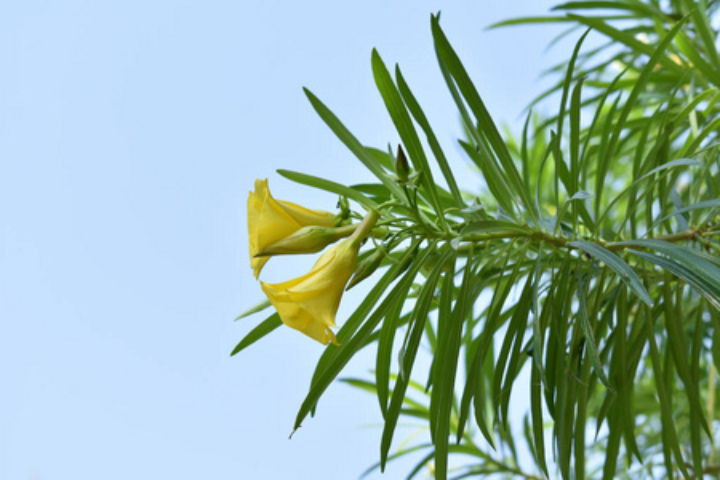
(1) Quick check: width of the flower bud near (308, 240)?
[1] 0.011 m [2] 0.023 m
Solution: 1
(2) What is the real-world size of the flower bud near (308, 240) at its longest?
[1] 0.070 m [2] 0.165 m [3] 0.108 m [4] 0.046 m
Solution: 4
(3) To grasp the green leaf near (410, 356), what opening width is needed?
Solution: 0.008 m
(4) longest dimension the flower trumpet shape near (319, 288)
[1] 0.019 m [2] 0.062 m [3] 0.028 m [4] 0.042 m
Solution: 2
